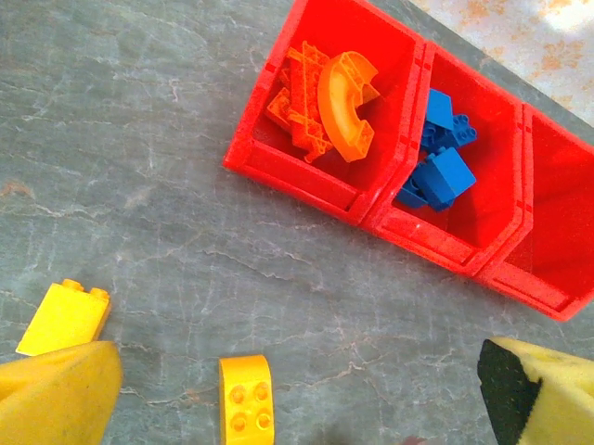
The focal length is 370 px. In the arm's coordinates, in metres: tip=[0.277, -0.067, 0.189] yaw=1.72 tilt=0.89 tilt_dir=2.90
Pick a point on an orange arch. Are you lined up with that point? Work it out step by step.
Orange arch: pixel (345, 107)
Where the gripper would land if it went straight down: (189, 357)
Gap right in the image ≈ 0.099 m
Gap up in the image ≈ 0.192 m
Image right, in the arm's axes = (cos(yaw), sin(yaw)) = (cos(1.72), sin(1.72)) = (-0.149, 0.989)
Image up, in the arm's axes = (-sin(yaw), cos(yaw)) = (-0.989, -0.149)
Move = gap right × image right + gap up × image up = 0.099 × (-0.149, 0.989) + 0.192 × (-0.989, -0.149) = (-0.205, 0.069) m
New position = tip + move = (0.277, -0.067) + (-0.205, 0.069) = (0.072, 0.002) m
Length of the move = √((-0.205)² + 0.069²) = 0.216 m
Lined up (within 0.02 m)? 0.216 ≥ 0.02, so no
